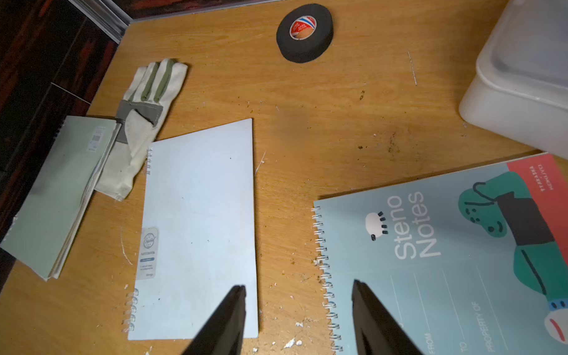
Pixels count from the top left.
Point (200, 286) — depth?
A) 0.130 metres
B) 0.063 metres
C) 0.266 metres
D) 0.548 metres
=> C
Pick the nearer of point (94, 319) and point (116, 71).
A) point (116, 71)
B) point (94, 319)
=> B
Judging by depth only, is point (97, 36) nearer to the viewer than point (304, 197)?
A) Yes
B) No
=> B
what depth is point (96, 199) at
A) 0.725 metres
B) 0.375 metres
=> B
Tell me how far it is between point (304, 197) and point (96, 199).
A) 0.369 metres
B) 0.175 metres
C) 0.083 metres
D) 0.039 metres
=> A
What's the camera's distance to point (179, 97)?
A) 0.381 metres
B) 0.184 metres
C) 0.789 metres
D) 1.632 metres
=> A
Point (97, 36) and point (116, 71): distance?
A) 0.042 metres
B) 0.133 metres
C) 0.075 metres
=> B
Can you estimate how far point (179, 97) is from point (94, 319)?
A) 0.234 metres
B) 0.339 metres
=> B
